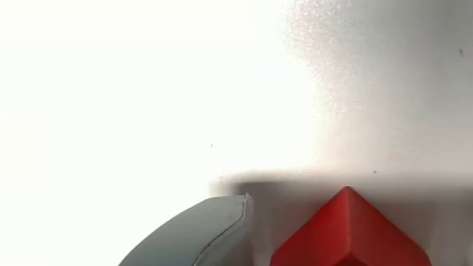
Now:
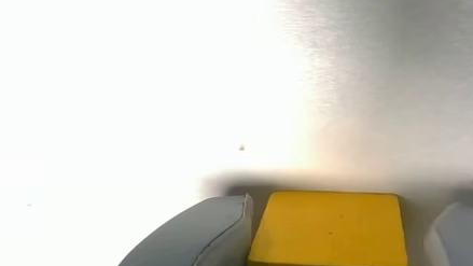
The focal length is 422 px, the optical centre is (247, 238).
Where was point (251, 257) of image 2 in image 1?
moved
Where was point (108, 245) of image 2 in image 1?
out of view
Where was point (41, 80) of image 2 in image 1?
out of view
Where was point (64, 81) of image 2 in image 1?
out of view
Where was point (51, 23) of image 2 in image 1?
out of view
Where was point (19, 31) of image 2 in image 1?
out of view
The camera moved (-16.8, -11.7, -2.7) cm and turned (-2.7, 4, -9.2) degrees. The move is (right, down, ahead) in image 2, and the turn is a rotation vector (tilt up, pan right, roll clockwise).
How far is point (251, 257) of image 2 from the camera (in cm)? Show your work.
Match in image 1: it moved, so can't triangulate
Estimated depth ≈ 10.8 cm
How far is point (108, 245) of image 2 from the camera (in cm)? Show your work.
Match in image 1: out of view, so can't triangulate
Estimated depth ≈ 16.9 cm
